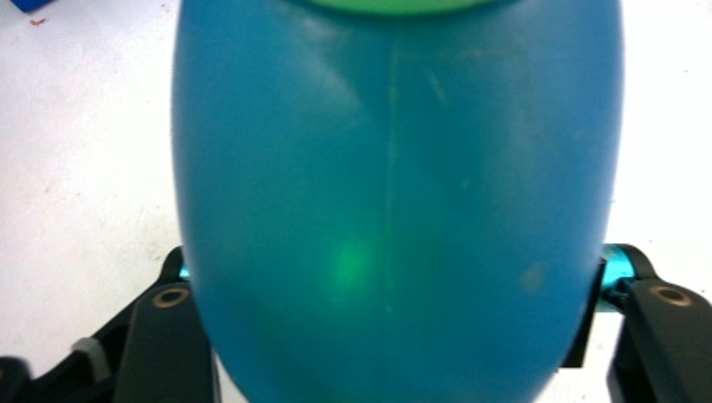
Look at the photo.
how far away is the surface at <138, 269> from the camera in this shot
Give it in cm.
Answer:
About 19.8 centimetres
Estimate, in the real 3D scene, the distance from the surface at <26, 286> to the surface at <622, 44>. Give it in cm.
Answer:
About 39.0 centimetres
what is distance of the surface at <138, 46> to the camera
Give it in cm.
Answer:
About 25.7 centimetres
